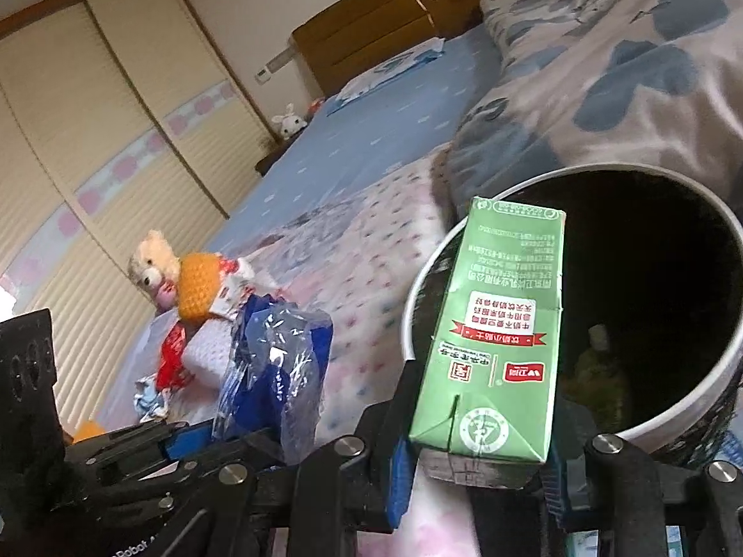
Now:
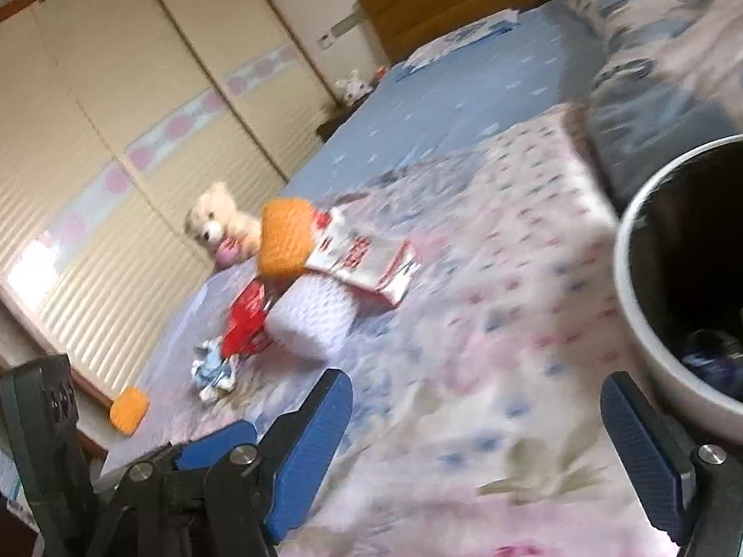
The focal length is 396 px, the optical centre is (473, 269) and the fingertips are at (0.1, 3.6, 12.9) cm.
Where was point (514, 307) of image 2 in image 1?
[348, 341]
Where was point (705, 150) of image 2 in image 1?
[514, 191]
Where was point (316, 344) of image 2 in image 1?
[215, 377]
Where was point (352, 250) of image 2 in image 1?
[242, 297]
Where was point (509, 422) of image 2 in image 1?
[329, 433]
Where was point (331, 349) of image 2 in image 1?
[225, 380]
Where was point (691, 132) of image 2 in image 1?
[519, 170]
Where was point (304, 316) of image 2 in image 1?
[205, 353]
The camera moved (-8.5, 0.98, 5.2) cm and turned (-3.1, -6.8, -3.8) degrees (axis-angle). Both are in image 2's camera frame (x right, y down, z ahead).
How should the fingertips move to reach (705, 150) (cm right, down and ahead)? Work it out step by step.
In image 1: (514, 191)
Lens distortion: too large to triangulate
Depth by eye ≈ 21.6 cm
Right of the camera ≈ 15.0 cm
Down from the camera ≈ -7.7 cm
Offset = (right, down, depth) - fingertips = (15.0, -7.7, 21.6) - (0.1, 3.6, 12.9) = (14.9, -11.3, 8.7) cm
Would closing now pinch that exact spot? no
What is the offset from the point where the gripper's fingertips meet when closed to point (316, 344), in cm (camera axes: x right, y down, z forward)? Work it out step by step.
In image 1: (215, 377)
Lens distortion: too large to triangulate
Depth by eye ≈ 26.8 cm
Right of the camera ≈ -11.5 cm
Down from the camera ≈ 5.5 cm
Offset = (right, down, depth) - fingertips = (-11.5, 5.5, 26.8) - (0.1, 3.6, 12.9) = (-11.6, 1.9, 13.9) cm
Would closing now pinch that exact spot? no
